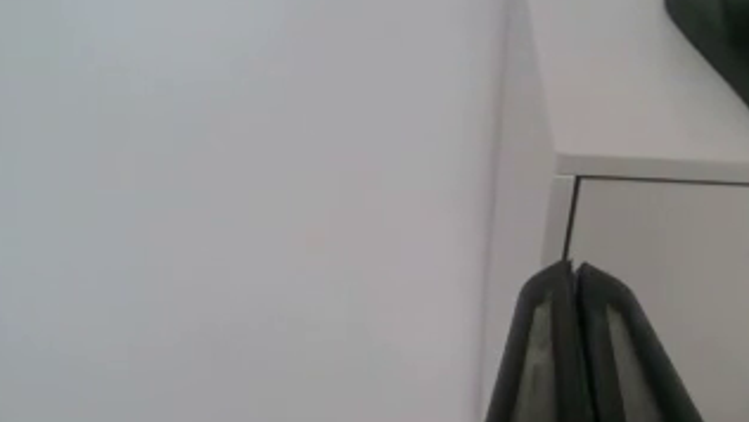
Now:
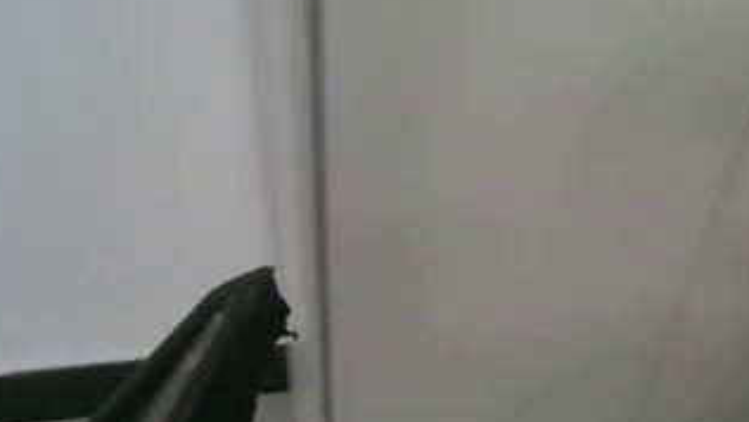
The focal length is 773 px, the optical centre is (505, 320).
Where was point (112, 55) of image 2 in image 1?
[388, 339]
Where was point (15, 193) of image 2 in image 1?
[299, 412]
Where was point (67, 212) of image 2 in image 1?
out of view
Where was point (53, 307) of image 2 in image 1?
out of view
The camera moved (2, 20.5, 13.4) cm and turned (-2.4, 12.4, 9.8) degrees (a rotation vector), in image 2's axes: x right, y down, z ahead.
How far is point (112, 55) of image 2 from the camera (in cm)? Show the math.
Match in image 1: (388, 339)
Lens distortion: small
With the camera's turn undone = (388, 339) rotated by (2.4, -12.4, -9.8) degrees = (212, 342)
Shift in y = 342 − 55 = 287 px
Pixels from centre = 342 − 320 = 22 px
Depth = (focal length × move down − pixels from centre × move ahead) / shift = (773 × 20.5 − 22 × 13.4) / 287 = (15846.5 − 294.8) / 287 = 15551.7 / 287 = 54.2 cm
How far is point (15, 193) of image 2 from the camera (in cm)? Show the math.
Match in image 1: (299, 412)
Lens distortion: small
With the camera's turn undone = (299, 412) rotated by (2.4, -12.4, -9.8) degrees = (126, 437)
Shift in y = 437 − 193 = 244 px
Pixels from centre = 437 − 320 = 117 px
Depth = (focal length × move down − pixels from centre × move ahead) / shift = (773 × 20.5 − 117 × 13.4) / 244 = (15846.5 − 1567.8) / 244 = 14278.7 / 244 = 58.5 cm
